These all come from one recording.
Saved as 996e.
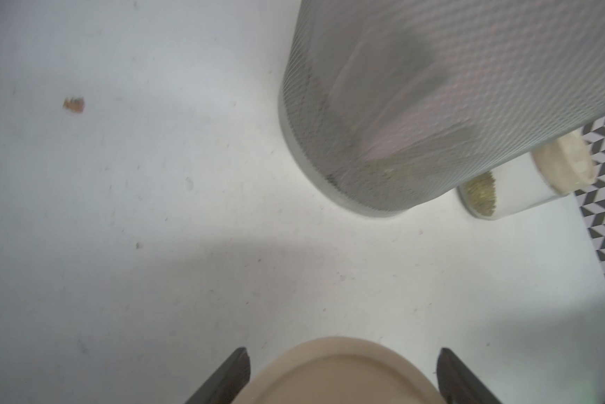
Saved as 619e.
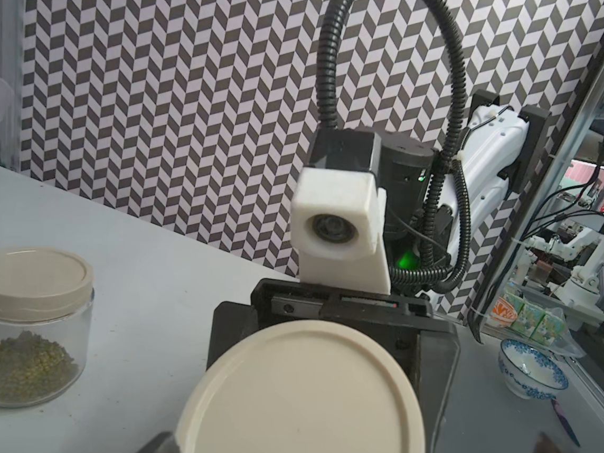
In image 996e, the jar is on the right.
